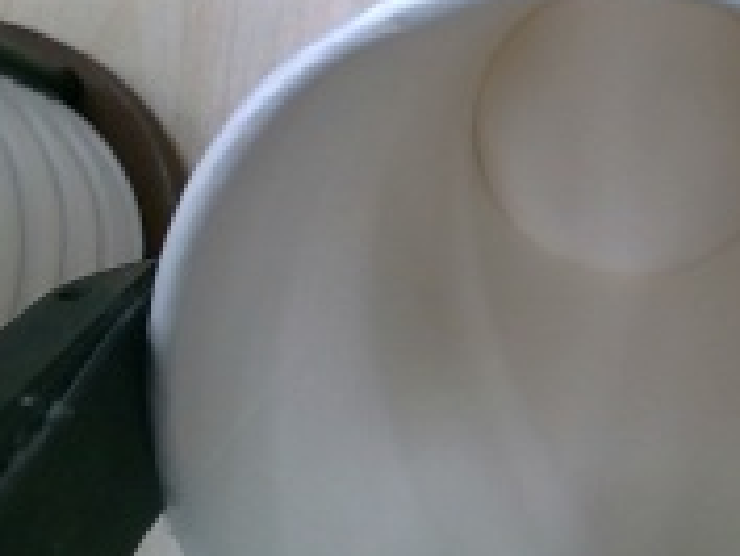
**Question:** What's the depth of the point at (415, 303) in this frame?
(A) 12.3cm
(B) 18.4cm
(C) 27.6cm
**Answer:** A

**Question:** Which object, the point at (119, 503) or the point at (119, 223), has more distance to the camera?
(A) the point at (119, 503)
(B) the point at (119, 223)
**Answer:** B

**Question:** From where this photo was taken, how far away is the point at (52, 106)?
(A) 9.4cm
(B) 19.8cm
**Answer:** B

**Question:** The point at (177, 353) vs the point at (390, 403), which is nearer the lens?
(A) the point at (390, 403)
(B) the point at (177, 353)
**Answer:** B

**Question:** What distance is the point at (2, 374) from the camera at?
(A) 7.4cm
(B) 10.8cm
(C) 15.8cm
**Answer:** A

